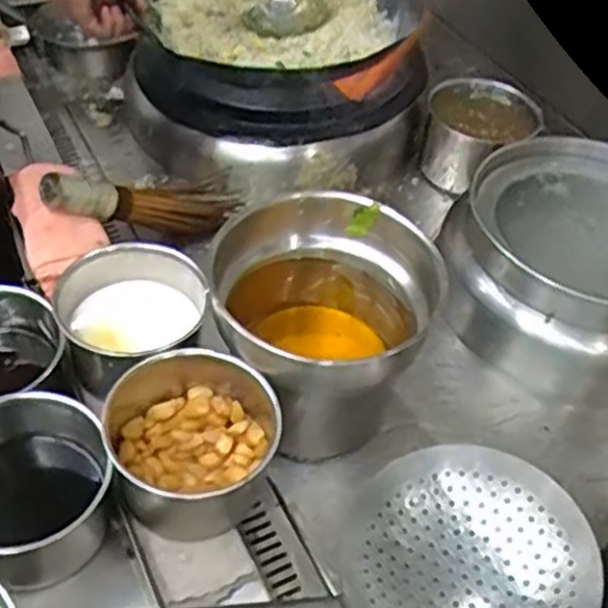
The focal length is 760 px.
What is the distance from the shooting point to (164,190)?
3.440 ft

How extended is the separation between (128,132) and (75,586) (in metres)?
0.701

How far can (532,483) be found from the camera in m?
0.758

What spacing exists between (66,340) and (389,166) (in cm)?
62.1

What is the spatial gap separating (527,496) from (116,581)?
40.6 cm

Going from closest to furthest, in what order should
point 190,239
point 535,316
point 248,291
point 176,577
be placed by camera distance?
point 176,577 < point 248,291 < point 535,316 < point 190,239

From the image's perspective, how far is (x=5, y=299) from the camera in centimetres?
81.8

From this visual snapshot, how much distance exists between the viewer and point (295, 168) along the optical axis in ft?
3.615

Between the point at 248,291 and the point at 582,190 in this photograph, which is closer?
the point at 248,291

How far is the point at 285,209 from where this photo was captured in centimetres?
79.8

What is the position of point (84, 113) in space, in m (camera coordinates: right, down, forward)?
(-0.341, -0.296, 1.169)

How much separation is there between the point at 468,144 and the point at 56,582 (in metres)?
0.811

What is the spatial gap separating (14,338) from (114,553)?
0.262m

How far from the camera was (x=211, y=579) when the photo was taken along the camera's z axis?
0.681 meters

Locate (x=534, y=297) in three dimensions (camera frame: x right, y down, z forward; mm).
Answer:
(287, -8, 959)

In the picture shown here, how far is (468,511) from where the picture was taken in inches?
30.54

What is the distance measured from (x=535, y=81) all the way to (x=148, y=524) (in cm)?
114.9

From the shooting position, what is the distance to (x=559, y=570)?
720 mm

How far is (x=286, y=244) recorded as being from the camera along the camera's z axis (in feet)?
2.700

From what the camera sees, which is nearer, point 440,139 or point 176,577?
point 176,577

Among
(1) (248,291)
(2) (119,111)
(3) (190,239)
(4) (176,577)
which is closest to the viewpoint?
(4) (176,577)

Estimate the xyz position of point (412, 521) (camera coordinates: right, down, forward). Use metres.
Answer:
(0.108, 0.218, 0.767)
